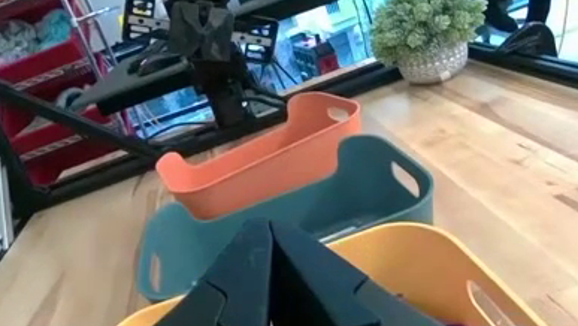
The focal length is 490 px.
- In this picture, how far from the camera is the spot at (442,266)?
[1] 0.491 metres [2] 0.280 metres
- [2] 0.280 metres
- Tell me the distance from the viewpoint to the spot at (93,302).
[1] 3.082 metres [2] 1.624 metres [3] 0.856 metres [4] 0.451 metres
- [4] 0.451 metres
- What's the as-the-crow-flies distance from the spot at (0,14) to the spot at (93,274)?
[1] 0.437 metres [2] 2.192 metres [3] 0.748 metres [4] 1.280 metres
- [2] 2.192 metres
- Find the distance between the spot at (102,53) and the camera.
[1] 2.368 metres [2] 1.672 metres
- [1] 2.368 metres
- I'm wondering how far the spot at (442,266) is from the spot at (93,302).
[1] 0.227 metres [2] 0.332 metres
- [2] 0.332 metres
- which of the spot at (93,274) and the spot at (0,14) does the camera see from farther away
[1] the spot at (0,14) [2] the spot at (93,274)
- [1] the spot at (0,14)
